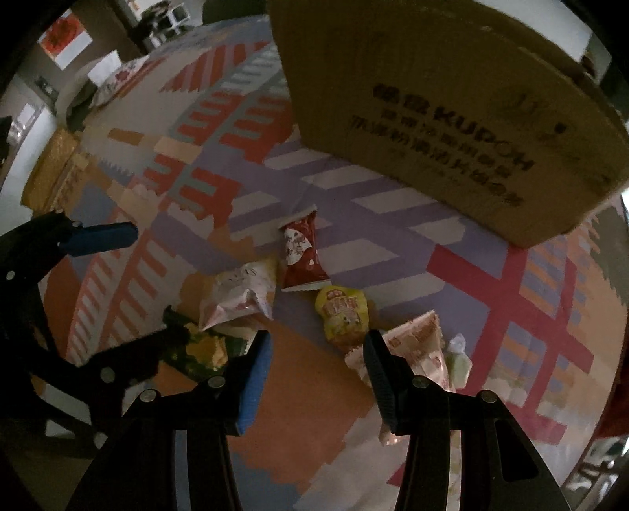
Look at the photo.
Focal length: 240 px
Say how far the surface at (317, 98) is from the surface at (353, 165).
approximately 7.5 cm
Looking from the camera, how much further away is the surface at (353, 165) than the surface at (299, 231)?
approximately 2.7 cm
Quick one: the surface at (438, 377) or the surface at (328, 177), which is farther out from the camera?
the surface at (328, 177)
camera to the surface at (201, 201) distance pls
approximately 21.2 cm
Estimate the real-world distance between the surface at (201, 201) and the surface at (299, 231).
approximately 11.6 cm
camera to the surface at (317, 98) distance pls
approximately 13.7 cm
